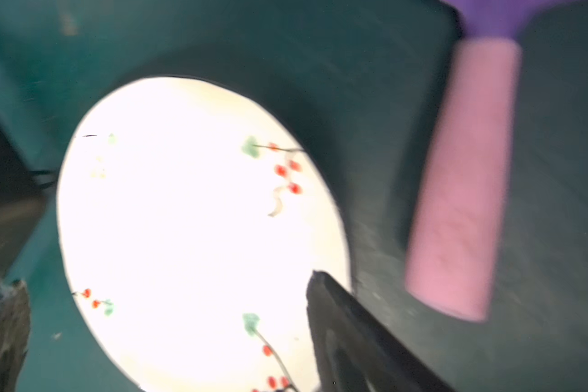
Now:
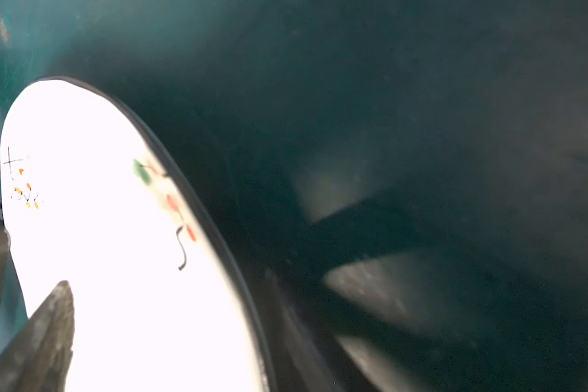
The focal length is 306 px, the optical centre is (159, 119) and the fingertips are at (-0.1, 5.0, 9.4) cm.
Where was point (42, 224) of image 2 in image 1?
[105, 186]
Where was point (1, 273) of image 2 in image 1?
[30, 231]
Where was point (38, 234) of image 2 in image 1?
[97, 194]
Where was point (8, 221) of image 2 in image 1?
[63, 184]
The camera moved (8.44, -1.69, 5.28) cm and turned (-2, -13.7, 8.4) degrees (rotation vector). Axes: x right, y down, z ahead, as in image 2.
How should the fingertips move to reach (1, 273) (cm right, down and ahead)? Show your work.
Same point in image 1: (30, 231)
Lens distortion: small
Without the rotation = (30, 231) rotated by (2, 13.7, -8.4) degrees = (126, 224)
Shift in x = 126 − 1 = 125 px
Pixels from centre = 126 − 159 = -33 px
Depth = (focal length × move right − pixels from centre × move ahead) ÷ shift = (306 × 8.44 − (-33) × 5.28) ÷ 125 = (2582.64 − (-174.24)) ÷ 125 = 2756.88 ÷ 125 = 22.1 cm
Right of the camera ≈ -11.5 cm
Down from the camera ≈ 10.4 cm
Offset = (right, down, depth) − fingertips = (-11.5, 10.4, 22.1) − (-0.1, 5.0, 9.4) = (-11.4, 5.4, 12.7) cm
Between the fingers? no
